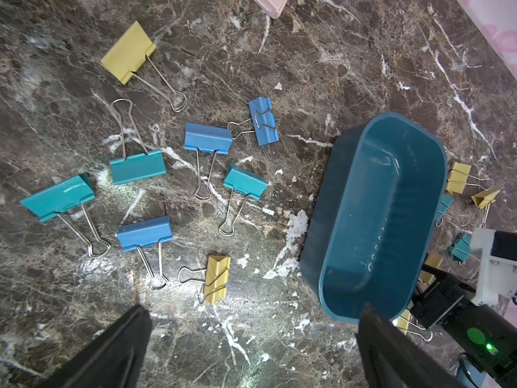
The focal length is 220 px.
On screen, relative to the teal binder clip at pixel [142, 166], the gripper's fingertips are lower.
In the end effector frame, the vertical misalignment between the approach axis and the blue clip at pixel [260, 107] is 5.8 cm up.
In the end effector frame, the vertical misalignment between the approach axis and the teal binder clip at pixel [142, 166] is 1.1 cm up.
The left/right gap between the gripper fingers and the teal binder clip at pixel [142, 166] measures 11.3 cm left.
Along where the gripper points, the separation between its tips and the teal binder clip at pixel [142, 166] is 14.9 cm.
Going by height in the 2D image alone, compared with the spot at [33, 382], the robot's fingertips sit higher.
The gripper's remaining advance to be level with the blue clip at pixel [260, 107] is 20.5 cm.
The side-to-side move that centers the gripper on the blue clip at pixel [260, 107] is 1.0 cm right.
